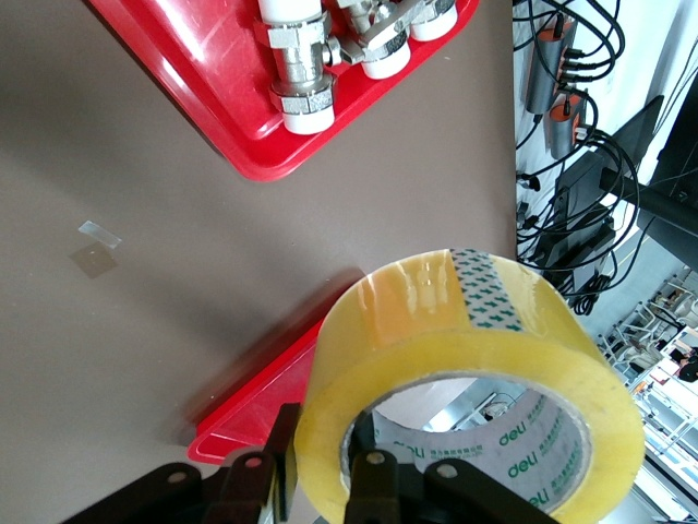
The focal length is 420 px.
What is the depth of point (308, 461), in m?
0.14
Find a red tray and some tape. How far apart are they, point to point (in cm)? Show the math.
Red tray: pixel (200, 48), depth ≈ 28.1 cm
Tape: pixel (440, 316), depth ≈ 11.7 cm
Gap across the image ≈ 20.4 cm
Depth gap = 28.1 - 11.7 = 16.4 cm
Straight-line distance = √(gap across the image² + depth gap²) = √(20.4² + 16.4²) = 26.2 cm
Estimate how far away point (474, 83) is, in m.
0.46
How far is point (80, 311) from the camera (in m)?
0.35
